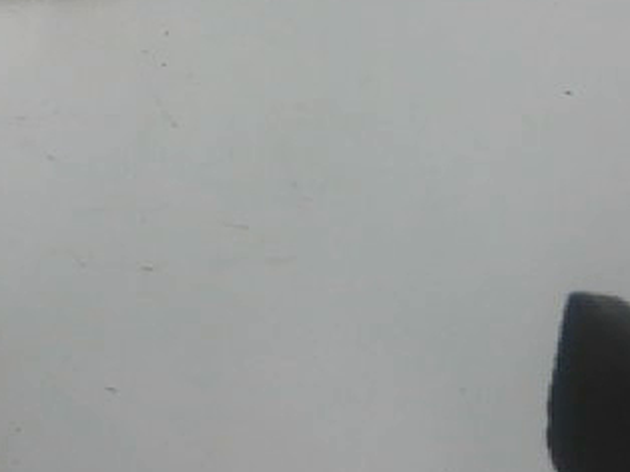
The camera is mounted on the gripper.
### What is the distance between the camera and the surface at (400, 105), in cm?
47.2

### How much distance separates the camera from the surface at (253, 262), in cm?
42.7

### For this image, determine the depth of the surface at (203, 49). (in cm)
50.1

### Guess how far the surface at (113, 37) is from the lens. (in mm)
510

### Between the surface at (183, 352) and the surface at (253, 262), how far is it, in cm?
4.9

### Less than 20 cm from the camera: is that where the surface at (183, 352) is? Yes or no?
No.

